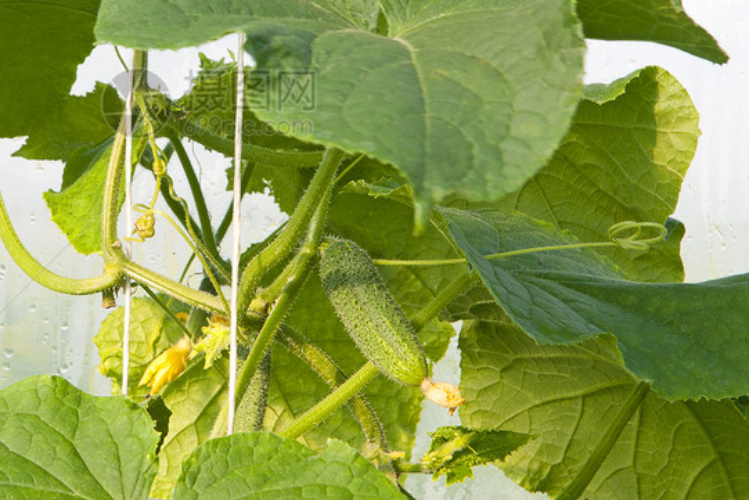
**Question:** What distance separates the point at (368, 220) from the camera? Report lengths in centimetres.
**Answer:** 101.0 cm

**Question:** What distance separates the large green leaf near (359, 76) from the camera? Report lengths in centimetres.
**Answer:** 56.6 cm

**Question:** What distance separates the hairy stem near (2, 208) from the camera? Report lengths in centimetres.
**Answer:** 86.2 cm

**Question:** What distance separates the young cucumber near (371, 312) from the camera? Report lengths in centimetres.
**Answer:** 74.9 cm

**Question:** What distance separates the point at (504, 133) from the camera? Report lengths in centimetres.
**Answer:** 53.9 cm

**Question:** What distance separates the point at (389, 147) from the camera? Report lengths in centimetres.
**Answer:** 52.3 cm

